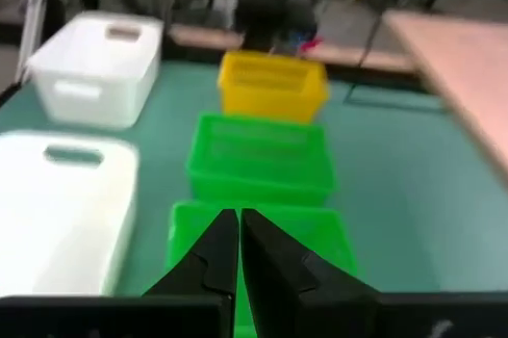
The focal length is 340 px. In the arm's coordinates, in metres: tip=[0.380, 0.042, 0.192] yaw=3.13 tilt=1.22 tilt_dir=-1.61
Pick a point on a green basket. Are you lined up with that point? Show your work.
Green basket: at (260, 160)
Going straight down, the gripper lands: below the picture
Gap right in the picture ~ 0.063 m
Gap up in the picture ~ 0.267 m
Picture right, in the arm's axes = (cos(yaw), sin(yaw)) = (cos(3.13), sin(3.13)) = (-1.000, 0.012)
Picture up, in the arm's axes = (-sin(yaw), cos(yaw)) = (-0.012, -1.000)
Move = gap right * picture right + gap up * picture up = 0.063 * (-1.000, 0.012) + 0.267 * (-0.012, -1.000) = (-0.066, -0.266) m
Target = tip + move = (0.380, 0.042) + (-0.066, -0.266) = (0.314, -0.224) m
Distance to move = sqrt((-0.066)**2 + (-0.266)**2) = 0.274 m
Lined up (within 0.02 m)? 0.274 >= 0.02, so no
